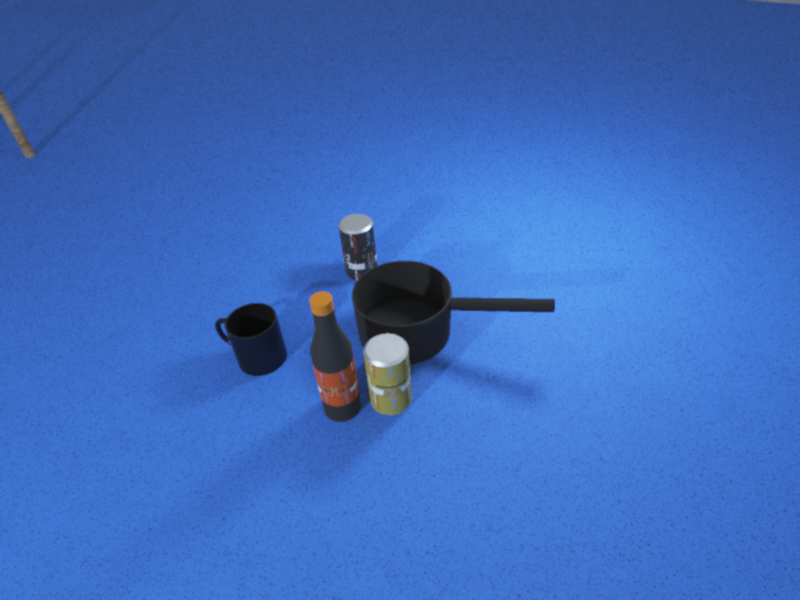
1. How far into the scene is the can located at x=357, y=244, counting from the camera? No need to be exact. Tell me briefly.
Somewhere near 106 cm.
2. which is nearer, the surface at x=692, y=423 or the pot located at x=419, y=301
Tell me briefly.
That's the surface at x=692, y=423.
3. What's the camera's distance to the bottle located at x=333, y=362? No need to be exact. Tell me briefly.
Close to 78 cm.
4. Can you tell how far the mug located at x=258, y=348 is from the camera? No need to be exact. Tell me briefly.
91 cm.
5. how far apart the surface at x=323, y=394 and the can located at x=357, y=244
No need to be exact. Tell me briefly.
33 cm
